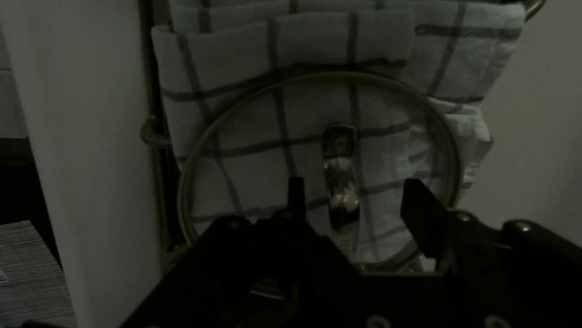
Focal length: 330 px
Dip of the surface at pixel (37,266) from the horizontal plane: 1 deg
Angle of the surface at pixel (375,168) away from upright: 88 deg
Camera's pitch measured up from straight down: 28 deg
